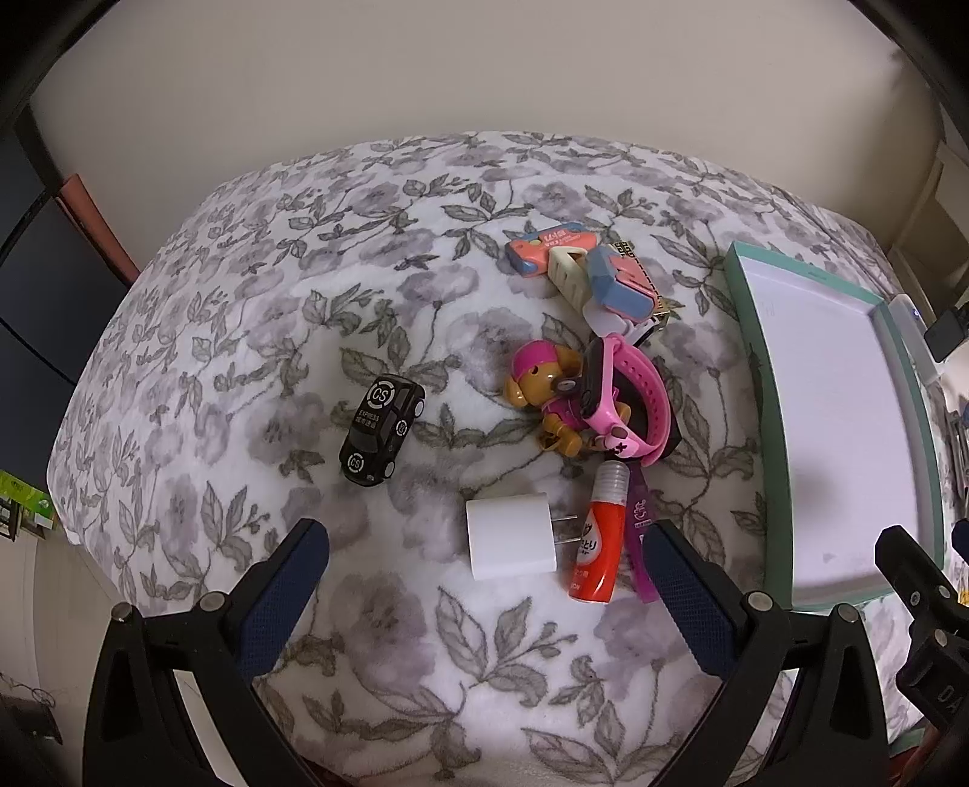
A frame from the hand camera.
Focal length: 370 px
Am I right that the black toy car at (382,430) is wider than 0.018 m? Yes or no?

yes

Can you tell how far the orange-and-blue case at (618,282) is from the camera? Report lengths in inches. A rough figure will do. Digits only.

7

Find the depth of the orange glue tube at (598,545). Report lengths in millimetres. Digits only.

170

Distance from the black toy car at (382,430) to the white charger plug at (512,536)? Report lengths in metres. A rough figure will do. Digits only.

0.10

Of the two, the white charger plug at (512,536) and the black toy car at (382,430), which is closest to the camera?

white charger plug

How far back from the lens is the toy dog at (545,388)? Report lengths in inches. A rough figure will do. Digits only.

8

